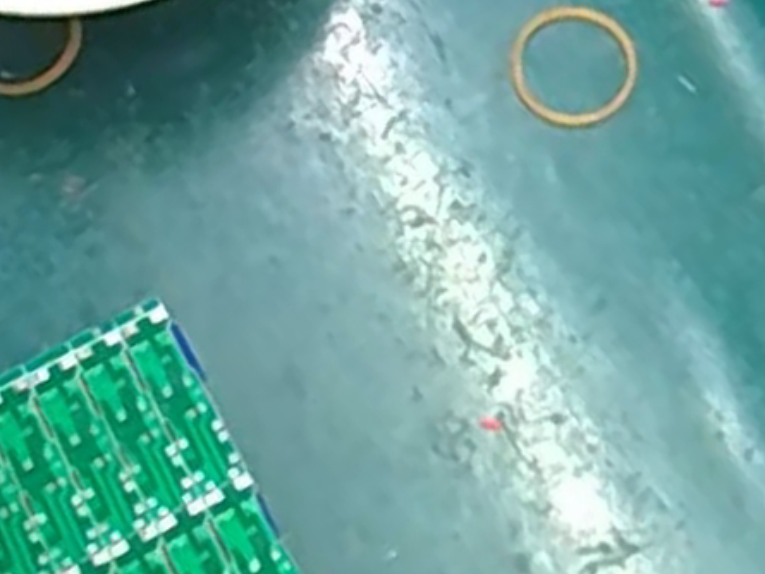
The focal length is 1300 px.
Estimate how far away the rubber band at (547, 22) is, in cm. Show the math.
Endpoints: (508, 67), (639, 67)
Actual size ≈ 3.1 cm
Apparent size = 639 - 508 = 131 px
Depth = focal length × actual size / apparent size = 1300 × 3.1 / 131 = 30.8 cm
